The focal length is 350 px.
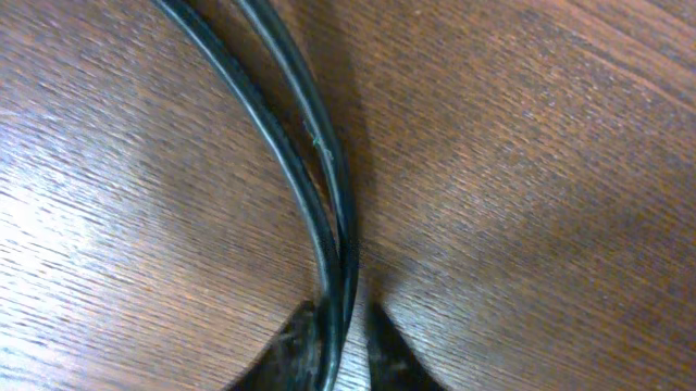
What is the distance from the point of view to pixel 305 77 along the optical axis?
3.15 inches

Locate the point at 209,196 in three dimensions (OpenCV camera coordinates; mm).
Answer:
(-36, 0, 91)

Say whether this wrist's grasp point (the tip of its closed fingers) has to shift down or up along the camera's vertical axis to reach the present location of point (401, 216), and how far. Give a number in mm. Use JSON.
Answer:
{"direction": "up", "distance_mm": 28}

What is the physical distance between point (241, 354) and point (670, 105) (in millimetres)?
129

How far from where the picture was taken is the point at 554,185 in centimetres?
8.9

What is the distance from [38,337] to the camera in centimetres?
10.2

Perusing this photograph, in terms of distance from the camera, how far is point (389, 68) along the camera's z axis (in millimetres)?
82

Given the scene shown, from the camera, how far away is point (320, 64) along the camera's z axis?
8.2 cm

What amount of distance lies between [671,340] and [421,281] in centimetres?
7.5

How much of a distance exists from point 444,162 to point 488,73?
23 mm

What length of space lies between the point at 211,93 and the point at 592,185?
0.10 meters

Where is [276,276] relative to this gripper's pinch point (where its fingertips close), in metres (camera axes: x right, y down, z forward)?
(-0.019, -0.012, 0.001)

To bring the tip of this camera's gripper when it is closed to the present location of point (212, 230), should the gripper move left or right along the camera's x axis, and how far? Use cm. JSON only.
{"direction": "left", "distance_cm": 3.5}

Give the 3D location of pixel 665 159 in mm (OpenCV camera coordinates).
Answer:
(79, -9, 87)

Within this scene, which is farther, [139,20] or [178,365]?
[178,365]

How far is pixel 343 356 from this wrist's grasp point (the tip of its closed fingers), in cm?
1.5

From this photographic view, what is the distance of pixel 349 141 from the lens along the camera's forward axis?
8.7 cm

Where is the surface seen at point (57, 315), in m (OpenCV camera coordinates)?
(-0.084, 0.034, 0.100)

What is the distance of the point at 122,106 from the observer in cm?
8.5

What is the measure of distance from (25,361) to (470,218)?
135 millimetres

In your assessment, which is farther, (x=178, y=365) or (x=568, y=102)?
(x=178, y=365)

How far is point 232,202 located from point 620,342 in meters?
0.12

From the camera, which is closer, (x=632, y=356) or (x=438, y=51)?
(x=438, y=51)

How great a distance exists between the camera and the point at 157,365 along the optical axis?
10.4 centimetres

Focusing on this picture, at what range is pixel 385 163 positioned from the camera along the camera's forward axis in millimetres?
88
